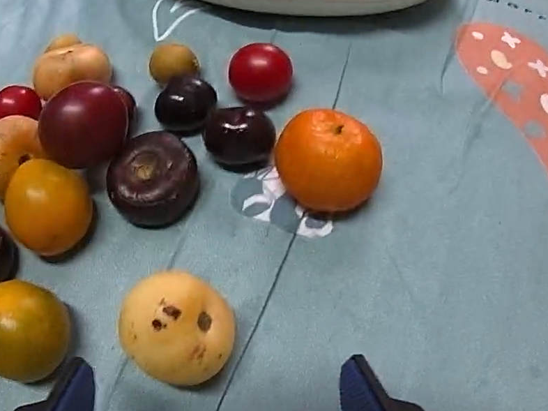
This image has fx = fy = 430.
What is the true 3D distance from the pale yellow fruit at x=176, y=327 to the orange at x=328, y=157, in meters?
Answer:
Looks like 0.084 meters.
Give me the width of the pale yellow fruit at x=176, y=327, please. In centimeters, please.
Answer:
roughly 3.8 centimeters
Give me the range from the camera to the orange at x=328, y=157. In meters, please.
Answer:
It's 0.154 meters away.
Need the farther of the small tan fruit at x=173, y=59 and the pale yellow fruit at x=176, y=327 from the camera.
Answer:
The small tan fruit is more distant.
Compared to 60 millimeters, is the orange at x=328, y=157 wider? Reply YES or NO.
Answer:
NO
